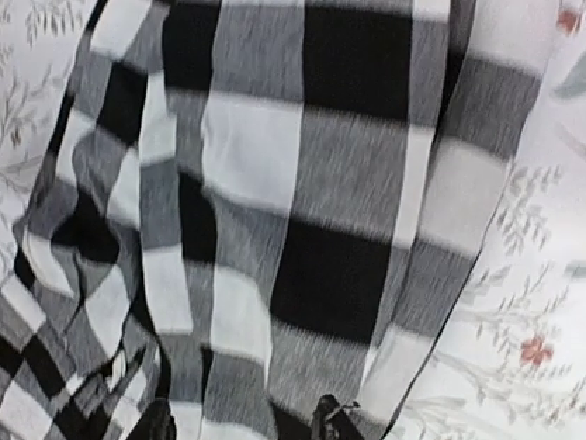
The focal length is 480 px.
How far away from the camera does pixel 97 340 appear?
23.4 centimetres

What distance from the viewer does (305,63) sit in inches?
6.58

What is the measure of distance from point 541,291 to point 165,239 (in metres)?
0.16

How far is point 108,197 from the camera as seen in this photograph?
0.21m

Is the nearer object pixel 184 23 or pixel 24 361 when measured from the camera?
pixel 184 23

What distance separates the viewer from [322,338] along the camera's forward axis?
0.17 m

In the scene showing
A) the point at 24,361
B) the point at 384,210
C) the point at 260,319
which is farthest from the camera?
the point at 24,361

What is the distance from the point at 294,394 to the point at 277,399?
0.035 feet

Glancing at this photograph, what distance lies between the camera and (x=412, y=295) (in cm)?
17.7

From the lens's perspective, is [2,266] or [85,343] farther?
[2,266]

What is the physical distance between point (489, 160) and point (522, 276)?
52 millimetres

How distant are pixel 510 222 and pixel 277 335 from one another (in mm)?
103

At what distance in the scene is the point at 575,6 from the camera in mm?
166

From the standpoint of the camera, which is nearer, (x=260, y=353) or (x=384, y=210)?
(x=384, y=210)

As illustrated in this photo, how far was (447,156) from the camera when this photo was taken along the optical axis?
170mm

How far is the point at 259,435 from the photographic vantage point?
8.11 inches

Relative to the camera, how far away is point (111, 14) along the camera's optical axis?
21.8 centimetres

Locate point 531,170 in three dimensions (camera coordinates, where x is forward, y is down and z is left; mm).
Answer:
(179, -18, -98)

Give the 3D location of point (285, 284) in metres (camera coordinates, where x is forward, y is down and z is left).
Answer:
(0.173, 0.023, 0.002)

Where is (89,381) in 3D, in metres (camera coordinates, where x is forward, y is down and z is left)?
(0.246, 0.094, 0.113)

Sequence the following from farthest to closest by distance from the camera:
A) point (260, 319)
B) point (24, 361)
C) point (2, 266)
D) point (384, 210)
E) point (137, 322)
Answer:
point (2, 266)
point (24, 361)
point (137, 322)
point (260, 319)
point (384, 210)

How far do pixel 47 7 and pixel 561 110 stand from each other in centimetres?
30.3

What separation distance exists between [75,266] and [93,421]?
0.10 meters
